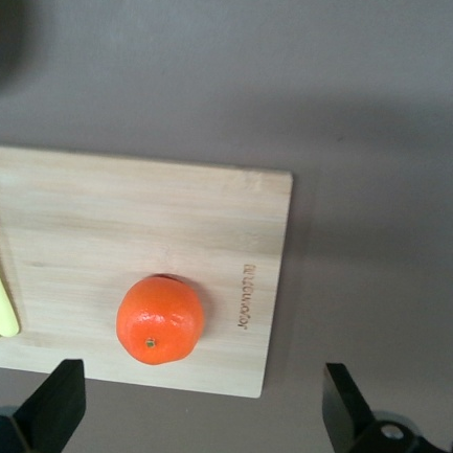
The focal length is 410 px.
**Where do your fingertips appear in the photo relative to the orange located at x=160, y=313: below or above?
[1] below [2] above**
[1] below

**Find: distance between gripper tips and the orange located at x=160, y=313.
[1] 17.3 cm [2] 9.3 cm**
[1] 17.3 cm

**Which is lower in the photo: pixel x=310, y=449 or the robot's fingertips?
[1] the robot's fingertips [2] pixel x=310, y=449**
[2] pixel x=310, y=449

